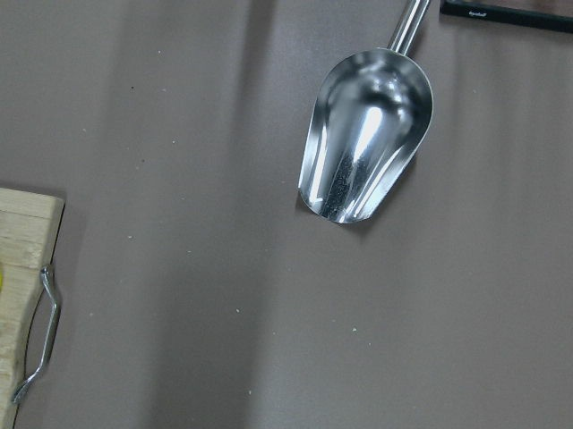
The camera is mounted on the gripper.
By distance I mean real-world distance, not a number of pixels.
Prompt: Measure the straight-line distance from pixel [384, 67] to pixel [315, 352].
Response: 25 cm

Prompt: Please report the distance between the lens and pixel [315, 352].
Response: 36 cm

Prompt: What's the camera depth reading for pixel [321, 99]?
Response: 35 cm

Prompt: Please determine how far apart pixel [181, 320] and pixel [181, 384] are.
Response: 5 cm

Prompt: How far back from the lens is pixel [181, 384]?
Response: 36 cm

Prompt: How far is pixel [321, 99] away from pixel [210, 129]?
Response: 11 cm

